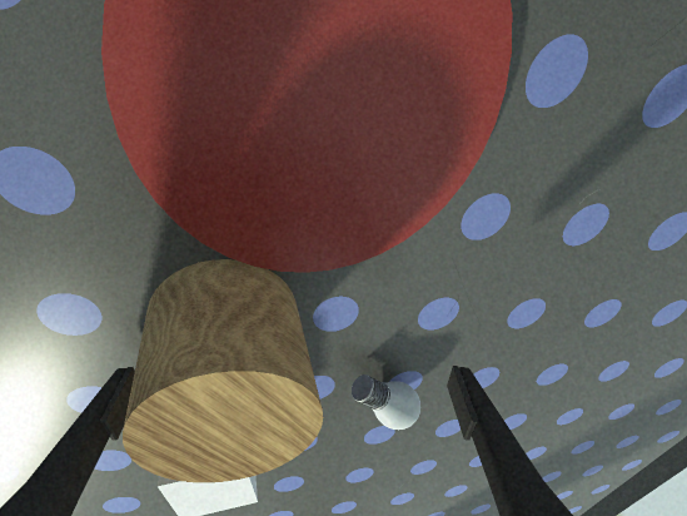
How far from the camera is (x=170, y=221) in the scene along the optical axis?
10.8cm

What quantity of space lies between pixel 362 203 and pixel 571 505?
42.2 cm

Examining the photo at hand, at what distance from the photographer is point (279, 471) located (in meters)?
0.202

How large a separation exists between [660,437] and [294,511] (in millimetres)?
294

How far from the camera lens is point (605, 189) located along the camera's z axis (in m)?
0.144

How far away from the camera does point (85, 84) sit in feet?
0.280

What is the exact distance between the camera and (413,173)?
115 millimetres

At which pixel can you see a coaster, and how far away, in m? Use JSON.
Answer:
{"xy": [305, 92], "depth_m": 0.095}

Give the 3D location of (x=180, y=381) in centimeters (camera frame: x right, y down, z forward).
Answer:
(-3.6, 2.7, 8.1)

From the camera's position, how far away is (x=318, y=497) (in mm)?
233

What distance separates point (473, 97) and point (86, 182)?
0.102 m

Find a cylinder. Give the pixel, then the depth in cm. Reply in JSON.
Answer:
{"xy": [222, 377], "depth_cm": 8.4}

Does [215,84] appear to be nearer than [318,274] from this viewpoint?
Yes

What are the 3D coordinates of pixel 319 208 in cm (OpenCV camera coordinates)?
(-0.7, -1.4, 11.3)

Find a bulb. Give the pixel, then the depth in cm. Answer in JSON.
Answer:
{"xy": [388, 401], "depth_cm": 16.0}

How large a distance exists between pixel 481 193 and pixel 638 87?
2.03 inches

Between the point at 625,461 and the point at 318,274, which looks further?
the point at 625,461

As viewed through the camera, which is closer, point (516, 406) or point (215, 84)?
point (215, 84)

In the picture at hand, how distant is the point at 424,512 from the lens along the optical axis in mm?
292

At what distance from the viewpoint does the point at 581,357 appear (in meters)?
0.208
